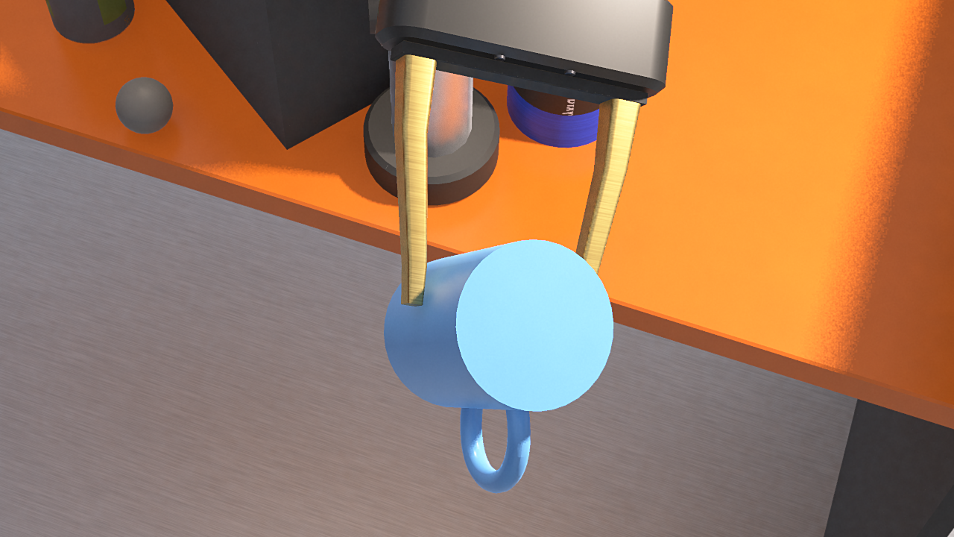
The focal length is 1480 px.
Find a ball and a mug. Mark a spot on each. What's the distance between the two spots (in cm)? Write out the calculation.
Ball: at (144, 105), depth ≈ 110.5 cm
Mug: at (502, 342), depth ≈ 60.3 cm
Offset in the image plane ≈ 30.0 cm
Depth offset = 110.5 - 60.3 = 50.2 cm
Distance = √(offset in the image plane² + depth offset²) = √(30.0² + 50.2²) = 58.5 cm
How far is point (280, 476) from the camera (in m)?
1.829
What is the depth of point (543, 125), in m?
1.122
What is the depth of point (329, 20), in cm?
105.0
